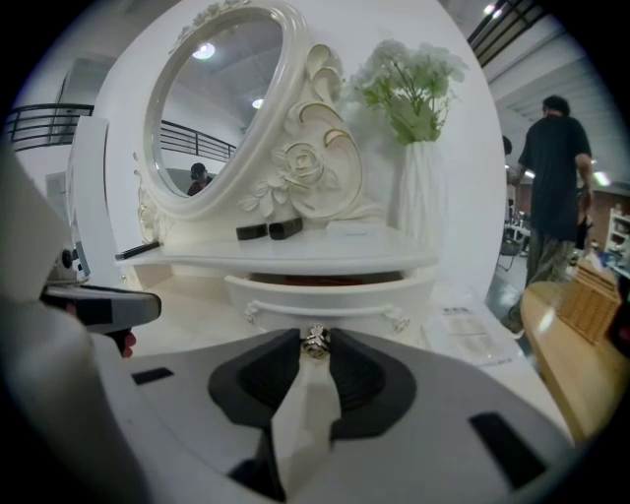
The small silvery knob @ (x=315, y=342) from the surface at (x=305, y=342), distance?
=> Somewhere around 8 mm.
The surface at (x=439, y=194) from the surface at (x=201, y=253), distance?
=> Somewhere around 310 mm.
The surface at (x=234, y=193) from the surface at (x=330, y=270), distance?
=> Somewhere around 228 mm.
The surface at (x=210, y=231) from the surface at (x=182, y=222), distance?
=> Somewhere around 100 mm.
Determine the additional camera distance of the surface at (x=210, y=231) over the surface at (x=201, y=253).
=> By about 107 mm.
In this image, is the small silvery knob @ (x=315, y=342) over 200 mm away from the camera?
=> no
What distance separates the surface at (x=330, y=270) from the camera?
=> Around 104 mm.
